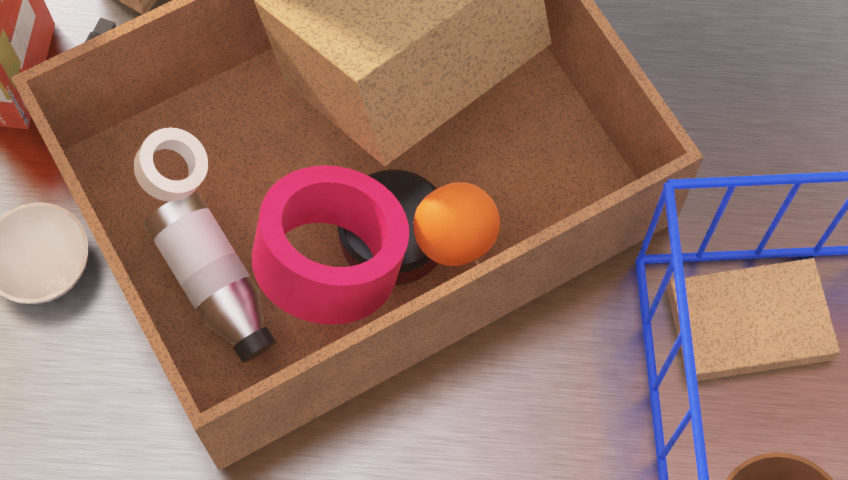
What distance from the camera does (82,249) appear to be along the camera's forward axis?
3.656 feet

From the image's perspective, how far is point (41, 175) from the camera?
1.156m

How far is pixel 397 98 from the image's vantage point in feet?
3.381

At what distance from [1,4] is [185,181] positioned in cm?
19.1

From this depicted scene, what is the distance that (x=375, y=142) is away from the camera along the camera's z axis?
1.045 metres

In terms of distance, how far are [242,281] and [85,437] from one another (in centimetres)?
16.4

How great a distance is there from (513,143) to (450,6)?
17.3 cm

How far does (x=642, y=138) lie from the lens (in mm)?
1097

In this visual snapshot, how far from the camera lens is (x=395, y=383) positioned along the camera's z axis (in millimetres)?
1093

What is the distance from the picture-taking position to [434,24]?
3.330 ft

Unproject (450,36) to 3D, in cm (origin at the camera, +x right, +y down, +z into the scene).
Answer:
(1.9, -14.4, 103.0)

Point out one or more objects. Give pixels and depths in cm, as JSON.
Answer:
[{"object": "bottle", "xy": [211, 274], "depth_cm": 106.7}]

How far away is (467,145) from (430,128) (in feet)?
0.314

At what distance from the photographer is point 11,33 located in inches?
43.51

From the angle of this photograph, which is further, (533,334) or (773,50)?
(773,50)

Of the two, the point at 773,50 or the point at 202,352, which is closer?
the point at 202,352

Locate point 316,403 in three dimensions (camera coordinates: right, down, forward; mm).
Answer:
(-78, 118, 1051)

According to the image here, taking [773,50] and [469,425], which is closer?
[469,425]
